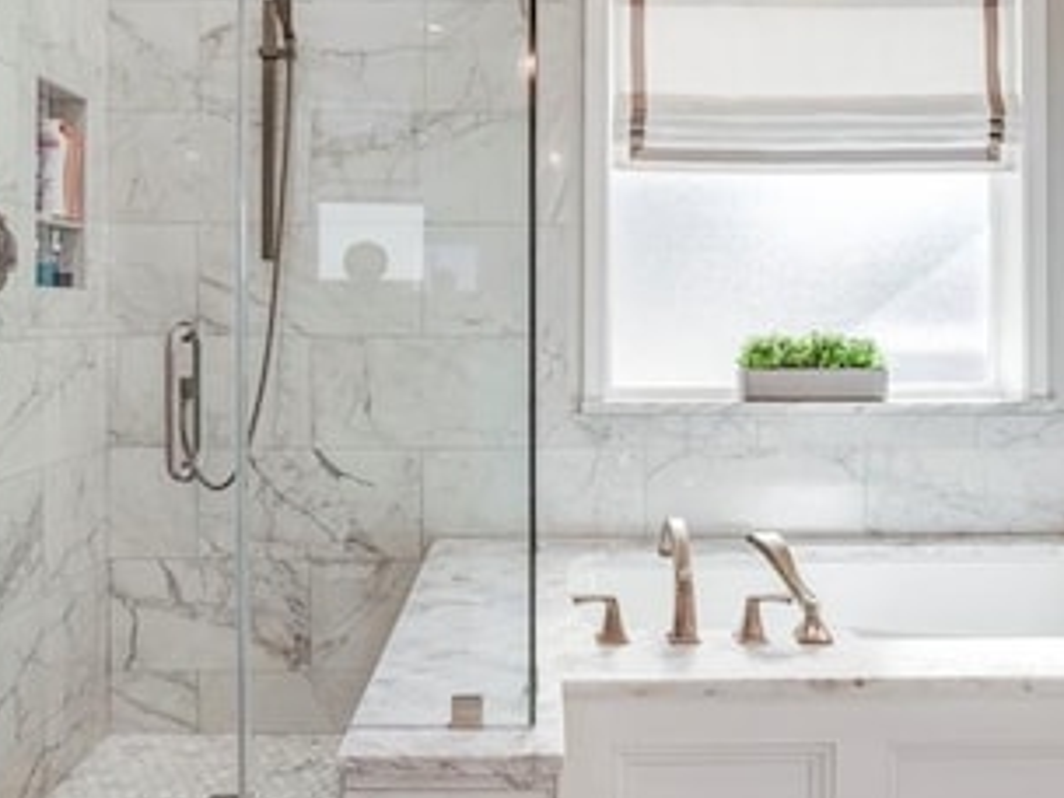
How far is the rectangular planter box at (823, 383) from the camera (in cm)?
313.1
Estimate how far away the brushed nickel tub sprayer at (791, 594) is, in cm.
228.6
